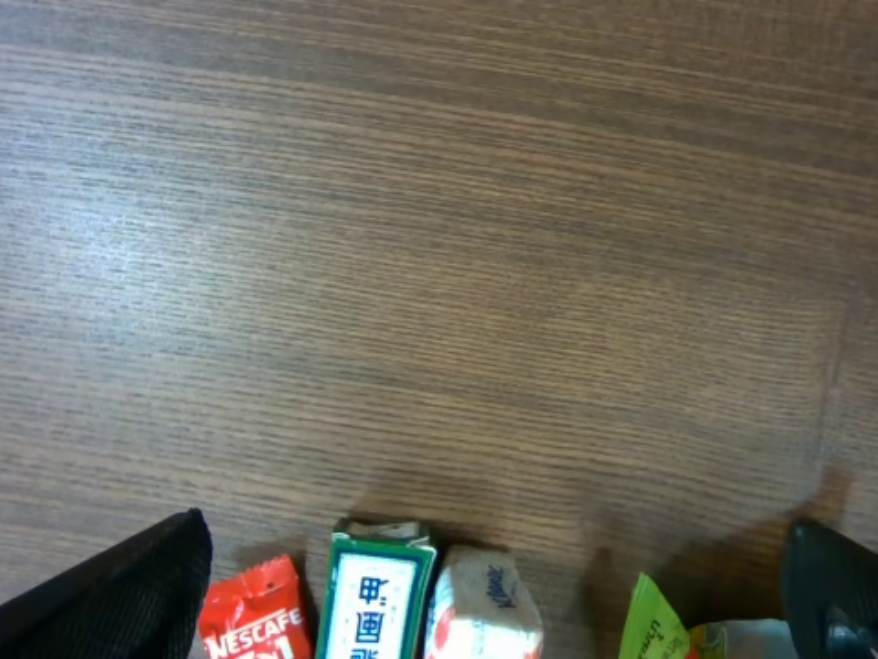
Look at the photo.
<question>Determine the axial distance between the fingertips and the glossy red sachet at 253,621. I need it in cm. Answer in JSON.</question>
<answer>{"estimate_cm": 6.5}</answer>
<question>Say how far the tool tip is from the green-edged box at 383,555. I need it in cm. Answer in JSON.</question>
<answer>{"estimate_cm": 10.0}</answer>
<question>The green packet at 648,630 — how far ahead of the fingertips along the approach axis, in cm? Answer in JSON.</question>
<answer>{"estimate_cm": 5.6}</answer>
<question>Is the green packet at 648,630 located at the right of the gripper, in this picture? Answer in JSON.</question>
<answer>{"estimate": true}</answer>
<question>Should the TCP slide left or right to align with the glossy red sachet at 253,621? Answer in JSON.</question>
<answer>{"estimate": "left"}</answer>
